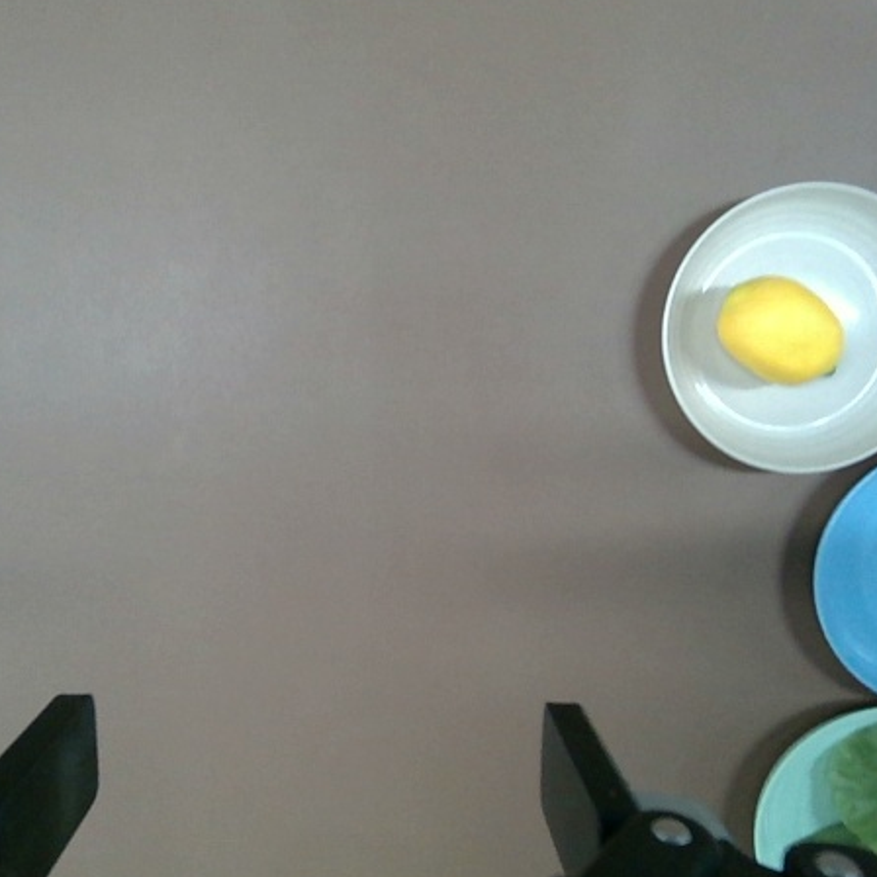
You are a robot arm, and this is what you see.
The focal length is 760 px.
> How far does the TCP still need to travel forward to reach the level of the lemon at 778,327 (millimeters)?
328 mm
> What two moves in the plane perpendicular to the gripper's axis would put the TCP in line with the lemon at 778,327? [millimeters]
271 mm to the right / 114 mm up
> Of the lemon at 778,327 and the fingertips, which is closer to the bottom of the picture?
the fingertips
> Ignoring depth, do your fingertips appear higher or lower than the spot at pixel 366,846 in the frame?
higher
